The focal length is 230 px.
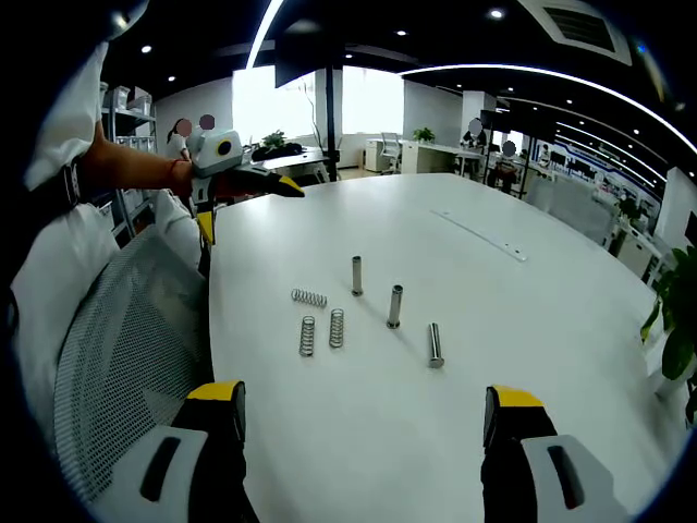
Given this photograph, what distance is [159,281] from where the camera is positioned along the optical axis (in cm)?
25.4

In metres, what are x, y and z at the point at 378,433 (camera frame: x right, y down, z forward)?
(0.018, 0.140, 0.177)

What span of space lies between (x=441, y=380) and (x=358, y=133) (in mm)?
5288

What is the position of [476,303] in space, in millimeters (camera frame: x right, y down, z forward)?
(176, 36, 313)

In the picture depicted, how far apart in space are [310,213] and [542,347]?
59.1 cm

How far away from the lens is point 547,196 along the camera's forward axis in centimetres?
76.0

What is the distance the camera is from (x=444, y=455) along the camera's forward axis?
0.500 feet

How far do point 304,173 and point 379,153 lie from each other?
8.180 ft

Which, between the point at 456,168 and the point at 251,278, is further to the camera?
the point at 456,168

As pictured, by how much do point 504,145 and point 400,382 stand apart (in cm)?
463.3

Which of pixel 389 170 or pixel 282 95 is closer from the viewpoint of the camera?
pixel 282 95

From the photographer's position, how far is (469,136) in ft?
11.108

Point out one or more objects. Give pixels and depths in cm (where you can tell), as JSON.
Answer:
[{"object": "mesh chair", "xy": [121, 328]}, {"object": "pins", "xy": [394, 306], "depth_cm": 26.0}]

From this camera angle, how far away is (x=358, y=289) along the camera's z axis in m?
0.324

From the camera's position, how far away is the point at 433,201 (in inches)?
27.19

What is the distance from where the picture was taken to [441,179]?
1.000 metres

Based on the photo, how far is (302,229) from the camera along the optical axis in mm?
509
